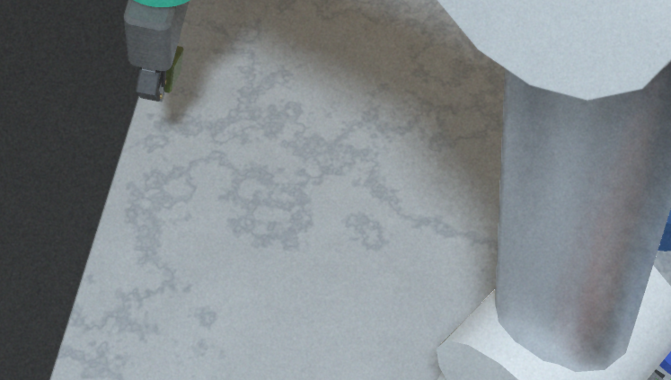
Query: Camera-to-spot at column 94, row 128 range (m)? Round it. Leave out the unit.
Result: 1.70
Query: Pick the nearer of the spot at column 667, row 235 and the spot at column 578, row 308.
Result: spot at column 578, row 308
Query: Does the spot at column 650, row 198 sit beyond the 0.8 m mark from the camera?
Result: no
Query: distance camera the spot at column 57, row 338
[m] Round it. Leave out the unit.
Result: 1.44
Query: Guess how far the spot at column 660, row 154 is from the lens. [m] Round it. Leave out the unit.
Result: 0.32
Query: Need depth of the spot at column 335, row 247 from the camera. [m] Round it. Leave out the unit.
Result: 0.76
